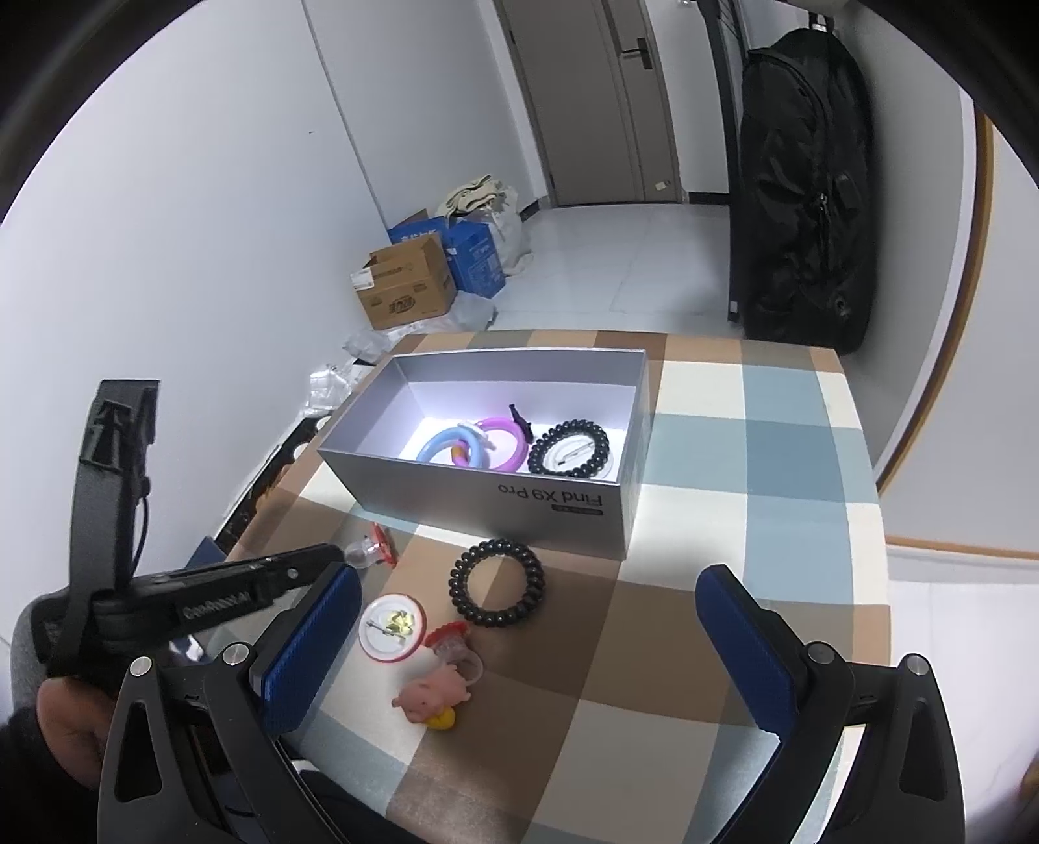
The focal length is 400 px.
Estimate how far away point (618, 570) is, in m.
0.193
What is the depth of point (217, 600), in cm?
10.3
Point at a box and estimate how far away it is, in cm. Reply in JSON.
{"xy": [420, 394], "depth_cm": 29.7}
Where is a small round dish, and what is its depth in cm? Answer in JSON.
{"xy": [391, 628], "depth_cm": 19.0}
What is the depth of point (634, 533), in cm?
20.5
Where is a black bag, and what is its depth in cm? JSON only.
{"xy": [806, 259], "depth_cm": 32.4}
